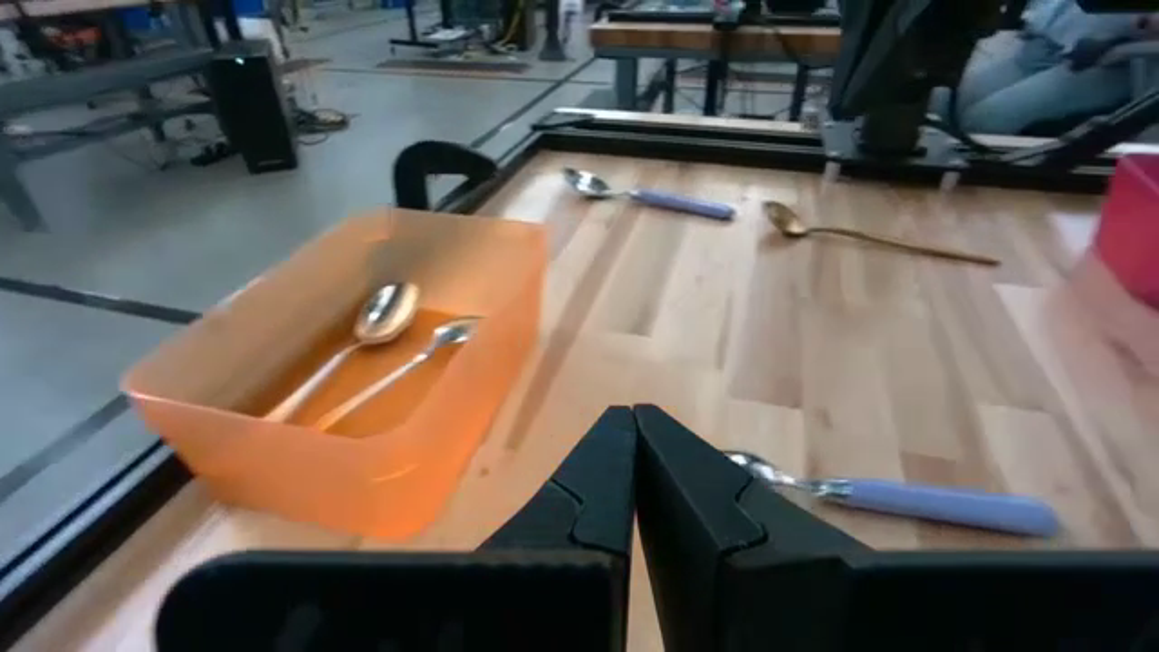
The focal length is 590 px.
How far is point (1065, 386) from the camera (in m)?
0.320
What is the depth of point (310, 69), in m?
4.599
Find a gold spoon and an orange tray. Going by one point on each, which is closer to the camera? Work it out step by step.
Gold spoon: at (783, 216), depth ~ 48.2 cm
Orange tray: at (359, 479), depth ~ 21.4 cm
Comparison: 21.4 < 48.2
Answer: orange tray
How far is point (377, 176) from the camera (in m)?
3.054
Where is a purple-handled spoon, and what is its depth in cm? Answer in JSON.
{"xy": [1004, 513], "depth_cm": 24.3}
